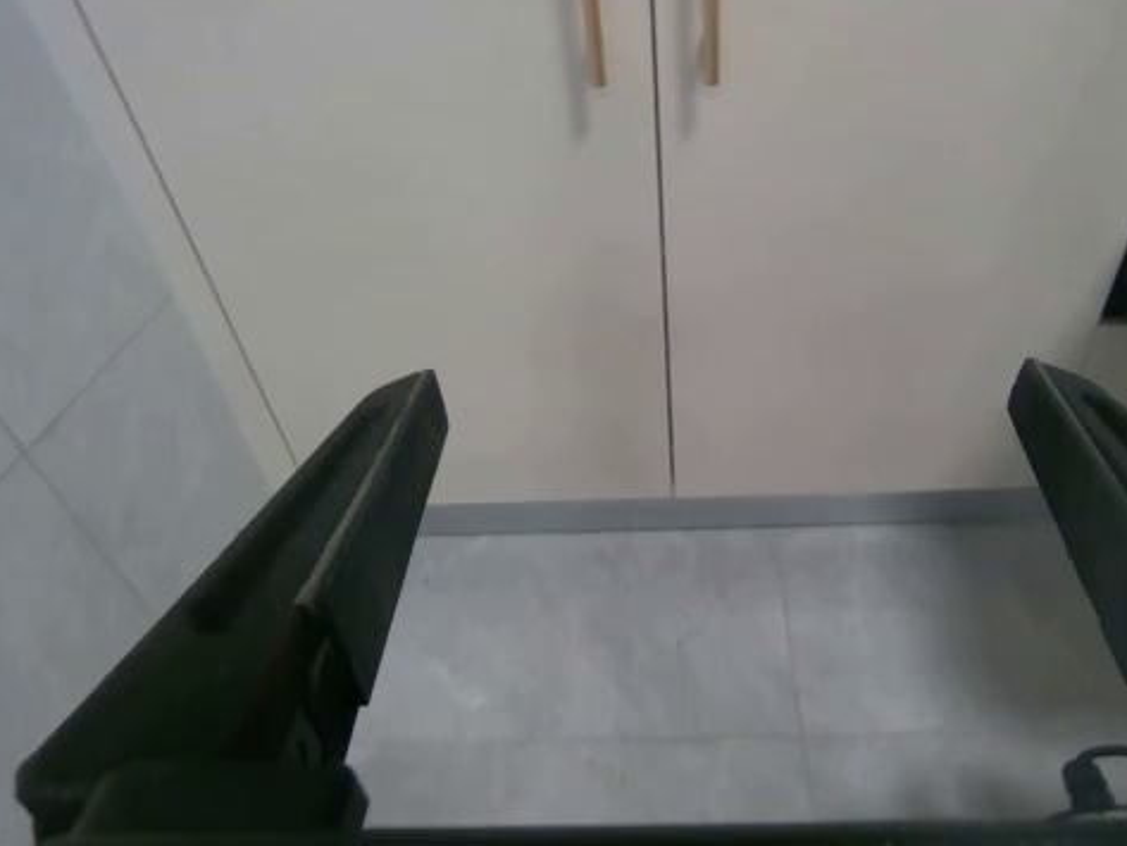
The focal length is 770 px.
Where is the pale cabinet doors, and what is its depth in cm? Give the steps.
Location: (870, 227)
Edge pixels: (665, 241), (1125, 241)
Span in the image = 1125 − 665 = 460 px
Real span ≈ 41.4 cm
Distance = focal length × real span ÷ span in the image = 770 × 41.4 ÷ 460 = 69.3 cm
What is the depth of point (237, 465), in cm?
80.1
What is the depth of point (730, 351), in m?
0.767
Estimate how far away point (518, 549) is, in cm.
100.6
